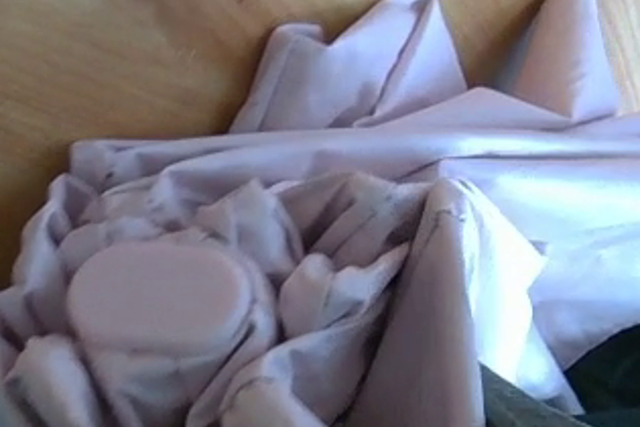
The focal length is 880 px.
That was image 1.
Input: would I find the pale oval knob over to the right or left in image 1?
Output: Left.
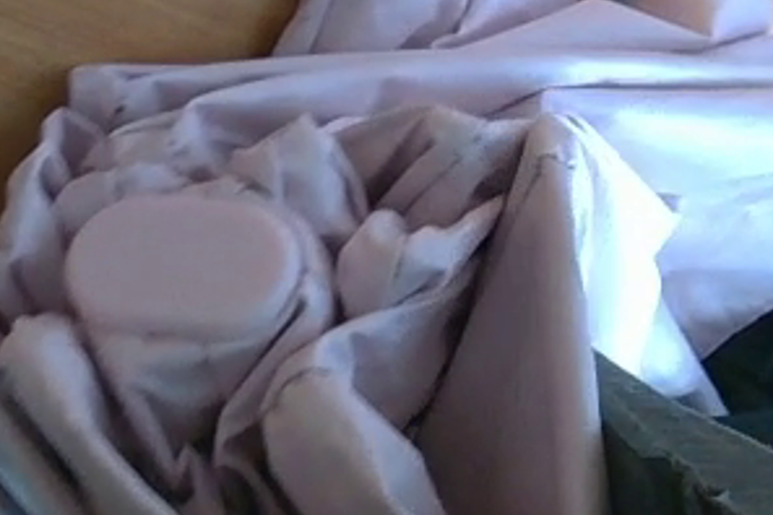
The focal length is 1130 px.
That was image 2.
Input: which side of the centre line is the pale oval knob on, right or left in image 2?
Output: Left.
